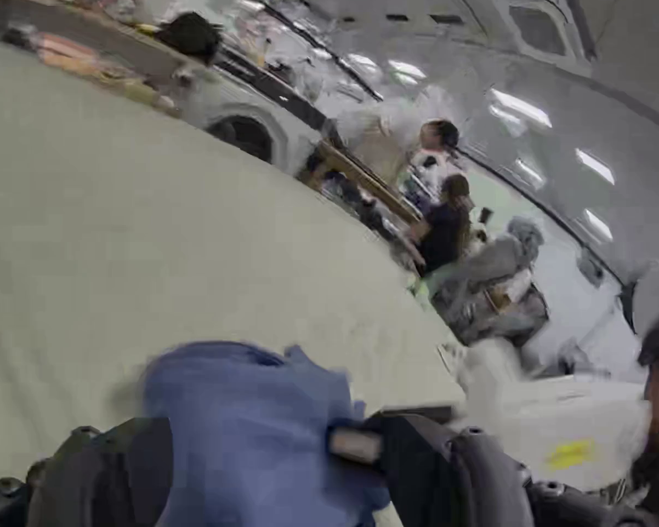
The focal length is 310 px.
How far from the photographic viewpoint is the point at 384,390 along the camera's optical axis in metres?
0.404

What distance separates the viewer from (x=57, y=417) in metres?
0.109

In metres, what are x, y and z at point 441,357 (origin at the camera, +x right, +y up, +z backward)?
(0.280, -0.225, -0.723)

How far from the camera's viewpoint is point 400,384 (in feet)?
1.485

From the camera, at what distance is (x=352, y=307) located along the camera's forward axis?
1.757 ft

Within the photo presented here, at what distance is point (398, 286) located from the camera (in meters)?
0.925

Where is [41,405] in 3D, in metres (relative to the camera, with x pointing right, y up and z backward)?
(-0.152, -0.077, -0.106)

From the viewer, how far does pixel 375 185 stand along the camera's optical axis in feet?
5.031

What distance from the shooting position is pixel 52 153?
254 millimetres

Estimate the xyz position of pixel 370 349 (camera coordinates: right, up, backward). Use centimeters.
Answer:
(6.6, -13.0, -46.8)

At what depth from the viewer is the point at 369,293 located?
0.665m

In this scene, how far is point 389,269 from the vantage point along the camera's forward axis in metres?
1.025
